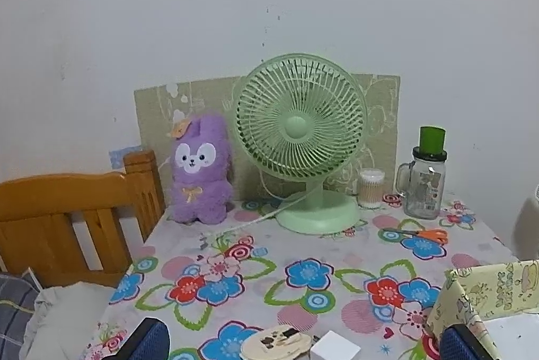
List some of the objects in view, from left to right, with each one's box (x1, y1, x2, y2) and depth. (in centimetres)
- purple plush toy: [172, 114, 233, 224], 62.3 cm
- green desk fan: [232, 54, 367, 235], 46.2 cm
- orange scissors: [384, 228, 448, 245], 58.6 cm

